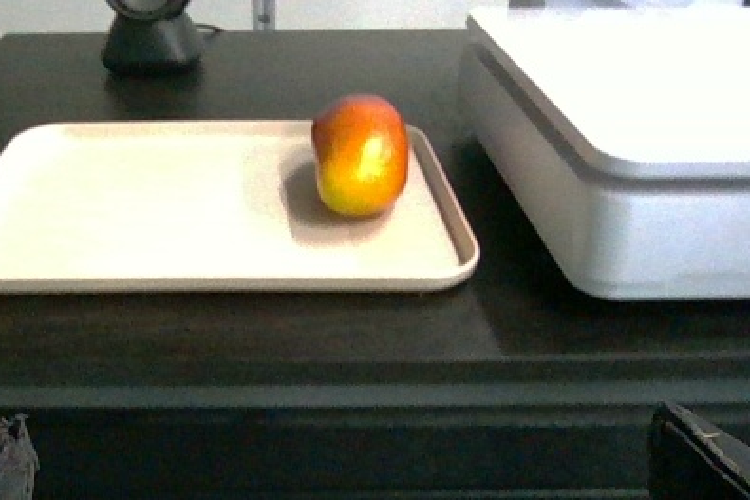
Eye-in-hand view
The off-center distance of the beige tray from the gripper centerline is 4 in left.
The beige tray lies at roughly 19 in from the camera.
